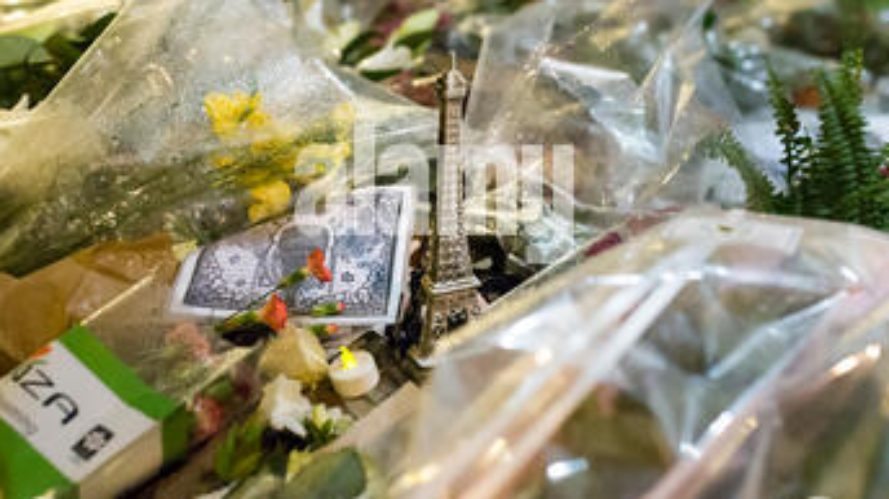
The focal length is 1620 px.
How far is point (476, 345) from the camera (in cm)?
81.9
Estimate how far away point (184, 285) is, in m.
1.019
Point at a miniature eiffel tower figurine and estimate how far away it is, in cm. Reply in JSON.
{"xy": [448, 231], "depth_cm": 99.5}
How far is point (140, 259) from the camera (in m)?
1.016
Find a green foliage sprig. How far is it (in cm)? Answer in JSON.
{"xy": [859, 166], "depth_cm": 100.6}
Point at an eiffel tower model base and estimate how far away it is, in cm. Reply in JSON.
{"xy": [445, 314], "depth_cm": 100.2}
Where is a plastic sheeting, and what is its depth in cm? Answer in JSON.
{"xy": [590, 115], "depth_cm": 118.0}
